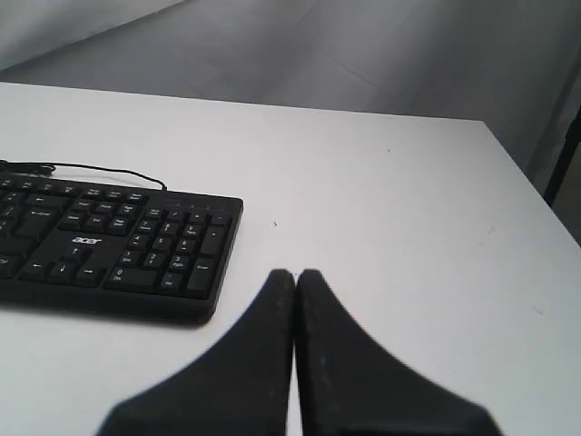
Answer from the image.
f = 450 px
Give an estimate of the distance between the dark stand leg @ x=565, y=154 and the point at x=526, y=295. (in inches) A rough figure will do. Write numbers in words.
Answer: twenty-six inches
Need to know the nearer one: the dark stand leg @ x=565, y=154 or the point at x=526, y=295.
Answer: the point at x=526, y=295
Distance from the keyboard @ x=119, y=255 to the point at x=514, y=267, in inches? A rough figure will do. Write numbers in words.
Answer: thirteen inches
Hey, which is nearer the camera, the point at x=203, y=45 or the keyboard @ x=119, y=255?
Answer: the keyboard @ x=119, y=255
